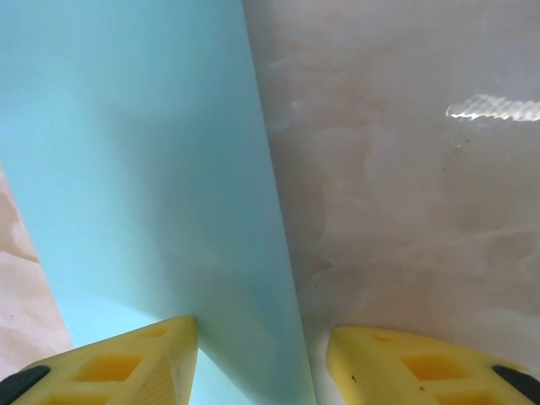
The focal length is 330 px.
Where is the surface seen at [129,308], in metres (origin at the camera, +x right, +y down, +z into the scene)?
(-0.040, 0.029, 0.095)

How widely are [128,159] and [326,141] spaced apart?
4.6 centimetres

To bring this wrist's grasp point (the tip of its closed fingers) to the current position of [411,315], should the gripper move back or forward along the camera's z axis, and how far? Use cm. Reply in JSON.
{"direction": "back", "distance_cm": 1.8}

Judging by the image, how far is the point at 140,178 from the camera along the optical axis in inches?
3.10

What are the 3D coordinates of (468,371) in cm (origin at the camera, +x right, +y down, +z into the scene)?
(3.7, 3.1, 6.2)

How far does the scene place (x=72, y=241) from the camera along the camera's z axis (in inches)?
3.60

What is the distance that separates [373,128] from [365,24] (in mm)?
18

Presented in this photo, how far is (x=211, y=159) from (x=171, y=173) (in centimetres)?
1.1

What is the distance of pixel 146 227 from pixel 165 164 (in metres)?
0.018

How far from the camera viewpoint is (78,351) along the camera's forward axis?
0.230 ft

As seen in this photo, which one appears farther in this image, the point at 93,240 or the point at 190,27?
the point at 93,240

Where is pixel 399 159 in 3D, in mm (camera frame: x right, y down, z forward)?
(25, -9, 65)

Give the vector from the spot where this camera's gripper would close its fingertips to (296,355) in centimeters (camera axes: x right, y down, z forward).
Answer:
(0.6, 0.3, -0.8)

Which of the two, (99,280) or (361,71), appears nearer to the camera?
(361,71)

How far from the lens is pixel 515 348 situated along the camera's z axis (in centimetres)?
7.2

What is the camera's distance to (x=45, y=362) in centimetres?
6.6

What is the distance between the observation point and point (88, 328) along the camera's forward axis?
4.03 inches

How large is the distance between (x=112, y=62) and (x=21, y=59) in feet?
0.081

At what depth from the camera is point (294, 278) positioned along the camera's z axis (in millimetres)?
78

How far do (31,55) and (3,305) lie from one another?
0.289 feet

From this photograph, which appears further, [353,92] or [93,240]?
[93,240]

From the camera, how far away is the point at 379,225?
0.231 ft

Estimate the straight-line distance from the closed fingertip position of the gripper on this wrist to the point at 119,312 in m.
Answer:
0.045

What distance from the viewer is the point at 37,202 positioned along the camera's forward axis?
3.54 inches

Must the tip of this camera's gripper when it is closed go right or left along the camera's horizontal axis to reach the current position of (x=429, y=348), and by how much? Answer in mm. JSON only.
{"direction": "right", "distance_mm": 33}
